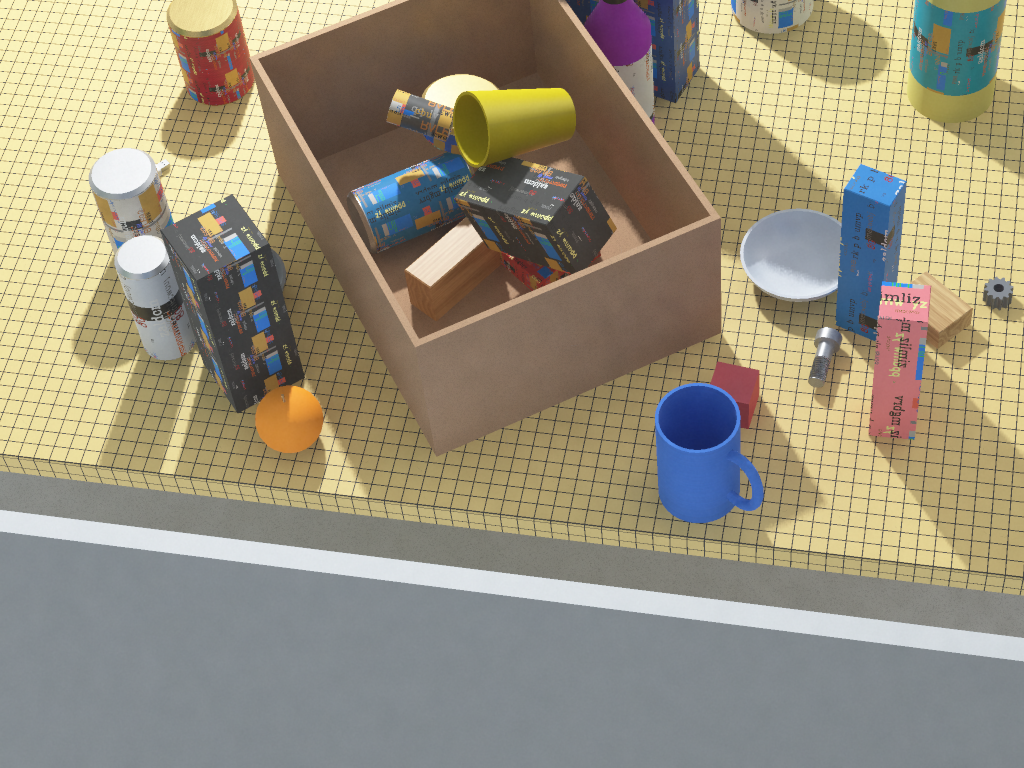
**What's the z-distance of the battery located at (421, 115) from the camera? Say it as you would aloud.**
two hundred twelve centimetres

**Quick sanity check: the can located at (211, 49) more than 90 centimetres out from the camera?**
yes

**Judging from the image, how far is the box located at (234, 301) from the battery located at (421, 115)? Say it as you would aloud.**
twenty-eight centimetres

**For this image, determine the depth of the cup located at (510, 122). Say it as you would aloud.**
two hundred five centimetres

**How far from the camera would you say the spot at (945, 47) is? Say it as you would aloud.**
two hundred sixteen centimetres

